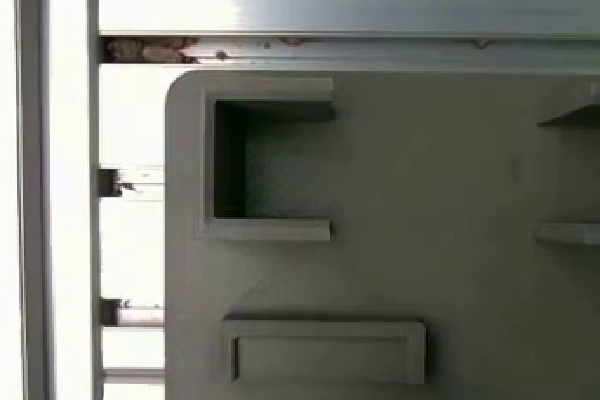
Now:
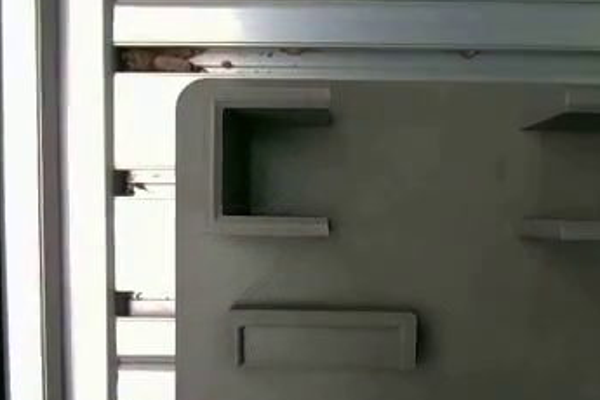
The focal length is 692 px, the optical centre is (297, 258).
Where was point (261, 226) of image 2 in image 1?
[257, 230]
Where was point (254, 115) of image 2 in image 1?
[249, 109]
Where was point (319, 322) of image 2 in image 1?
[319, 333]
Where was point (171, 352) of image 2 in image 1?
[160, 364]
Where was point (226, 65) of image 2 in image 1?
[221, 56]
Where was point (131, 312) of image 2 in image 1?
[118, 321]
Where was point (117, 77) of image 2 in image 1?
[102, 69]
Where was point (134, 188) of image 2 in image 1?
[122, 188]
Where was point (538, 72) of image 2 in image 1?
[555, 63]
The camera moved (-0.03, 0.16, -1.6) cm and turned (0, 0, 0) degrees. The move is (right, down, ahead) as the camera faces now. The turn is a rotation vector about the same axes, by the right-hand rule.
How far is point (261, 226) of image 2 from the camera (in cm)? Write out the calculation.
Match in image 1: (257, 230)
Lens distortion: small
With the camera's turn undone = (257, 230) rotated by (0, 0, 0) degrees = (257, 230)
Shift in x = 257 − 261 = -4 px, too small to triangulate
Depth ≈ 18.1 cm
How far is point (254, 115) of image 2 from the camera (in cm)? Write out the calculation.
Match in image 1: (249, 109)
Lens distortion: small
With the camera's turn undone = (249, 109) rotated by (0, 0, 0) degrees = (249, 109)
Shift in y = 109 − 115 = -6 px, too small to triangulate
Depth ≈ 19.5 cm
